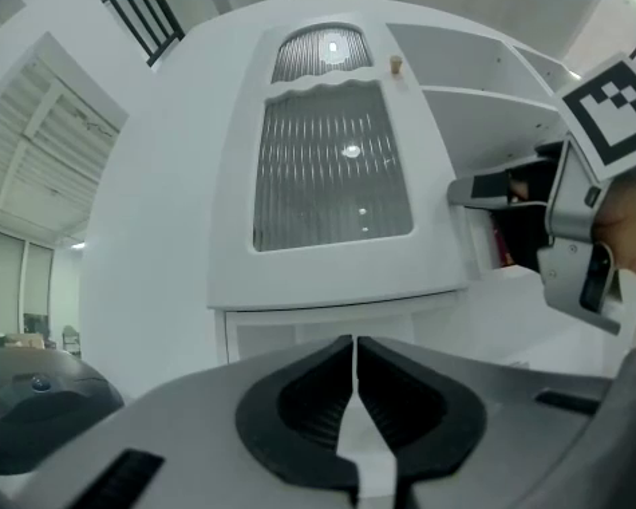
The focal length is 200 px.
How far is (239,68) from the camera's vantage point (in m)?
0.697

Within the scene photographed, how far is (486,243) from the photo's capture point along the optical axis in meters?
0.405

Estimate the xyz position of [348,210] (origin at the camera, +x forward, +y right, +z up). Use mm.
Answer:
(222, 34, 49)

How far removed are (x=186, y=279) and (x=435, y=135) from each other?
0.651 meters

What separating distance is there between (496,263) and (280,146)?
0.546 metres

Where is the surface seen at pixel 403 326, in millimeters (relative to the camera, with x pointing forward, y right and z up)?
(410, 184, -162)

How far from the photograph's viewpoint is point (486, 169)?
44.5cm

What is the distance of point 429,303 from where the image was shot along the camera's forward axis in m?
0.196

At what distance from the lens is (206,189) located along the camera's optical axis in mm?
569

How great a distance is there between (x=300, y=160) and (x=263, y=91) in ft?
0.564

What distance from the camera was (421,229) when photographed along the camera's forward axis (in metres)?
0.194

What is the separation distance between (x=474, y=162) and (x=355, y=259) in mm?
524

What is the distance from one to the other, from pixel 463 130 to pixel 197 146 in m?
0.814

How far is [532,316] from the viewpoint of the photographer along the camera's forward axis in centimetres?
35.2

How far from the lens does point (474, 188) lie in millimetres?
134

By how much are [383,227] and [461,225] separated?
8.8 centimetres

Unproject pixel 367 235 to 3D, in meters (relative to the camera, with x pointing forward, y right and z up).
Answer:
(0.212, 0.053, 0.021)

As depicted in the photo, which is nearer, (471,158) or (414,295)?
(414,295)

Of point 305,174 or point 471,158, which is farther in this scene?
point 471,158

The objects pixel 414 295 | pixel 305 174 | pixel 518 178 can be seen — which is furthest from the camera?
pixel 305 174

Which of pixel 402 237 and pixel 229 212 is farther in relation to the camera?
pixel 229 212

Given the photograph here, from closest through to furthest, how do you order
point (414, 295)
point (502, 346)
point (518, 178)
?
point (518, 178)
point (414, 295)
point (502, 346)

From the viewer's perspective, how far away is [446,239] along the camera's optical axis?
186 mm
